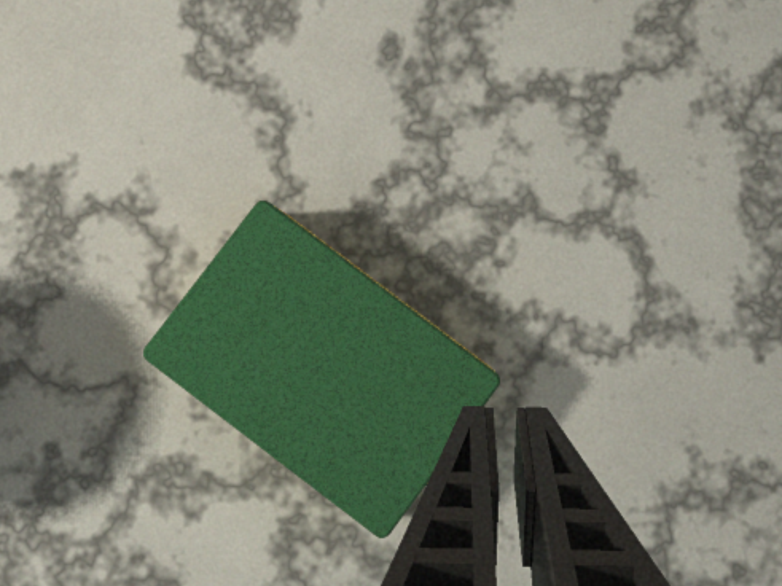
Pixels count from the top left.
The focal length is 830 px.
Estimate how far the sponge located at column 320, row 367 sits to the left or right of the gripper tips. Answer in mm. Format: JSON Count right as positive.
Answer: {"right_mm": -58}
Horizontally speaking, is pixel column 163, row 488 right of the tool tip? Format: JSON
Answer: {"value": false}
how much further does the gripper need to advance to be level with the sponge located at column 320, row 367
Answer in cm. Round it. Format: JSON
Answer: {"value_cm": 13}
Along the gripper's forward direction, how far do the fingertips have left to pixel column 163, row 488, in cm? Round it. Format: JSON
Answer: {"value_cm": 14}
